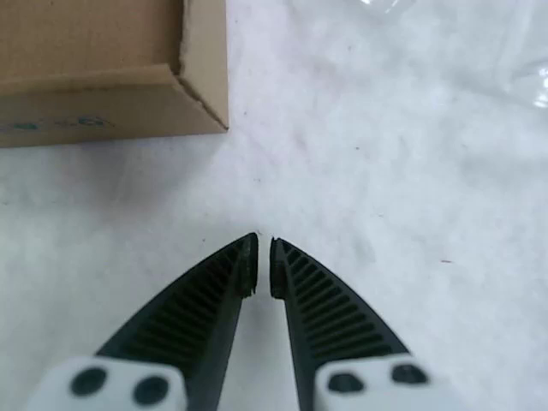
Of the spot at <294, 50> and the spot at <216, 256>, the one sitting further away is the spot at <294, 50>.
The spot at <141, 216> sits 16.3cm from the camera.
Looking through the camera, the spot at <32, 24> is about 16.9cm away.
